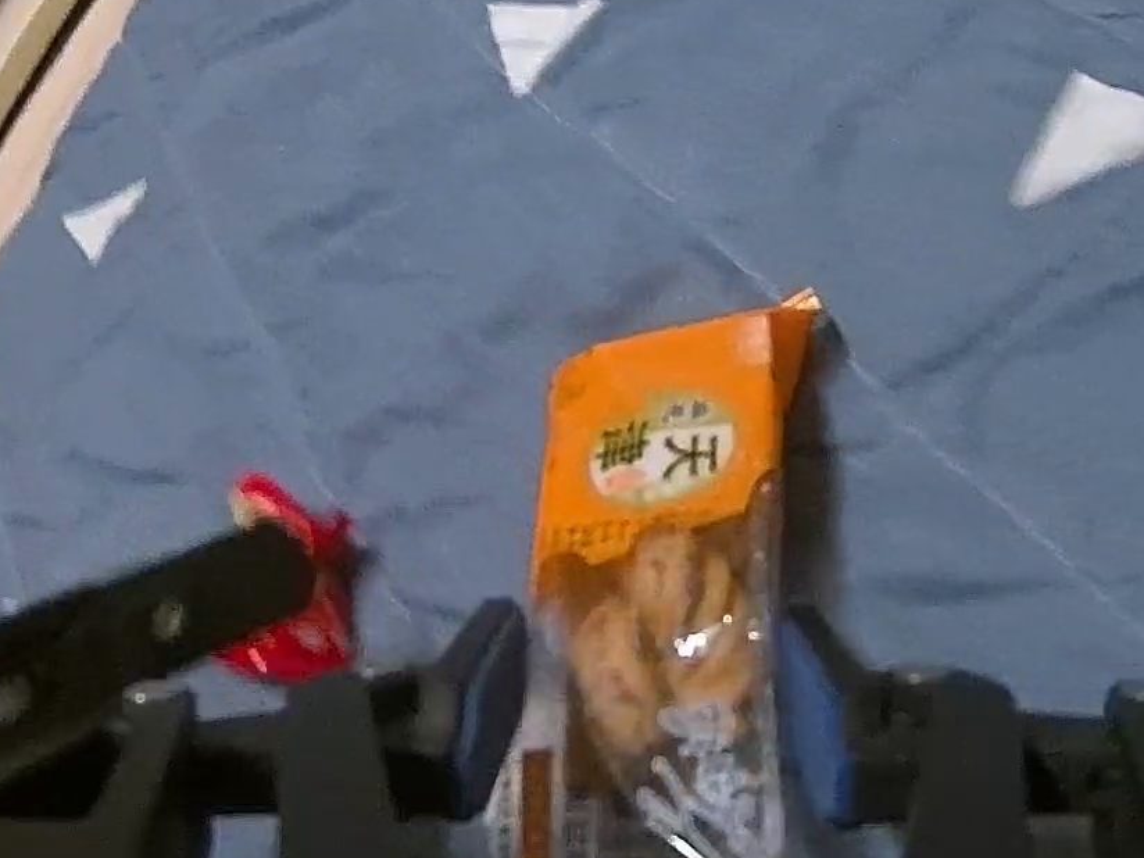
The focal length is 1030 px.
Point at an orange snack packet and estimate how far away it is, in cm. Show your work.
Pixel: (658, 479)
Edge pixels: (532, 577), (777, 595)
Size in the image = √((777 - 532)² + (595 - 577)²) = 246 px
Real size ≈ 3.4 cm
Distance from the camera = focal length · real size / size in the image = 1030 · 3.4 / 246 = 14.2 cm
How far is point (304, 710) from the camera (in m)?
0.09
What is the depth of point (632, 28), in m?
0.29
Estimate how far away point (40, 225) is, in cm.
35.9
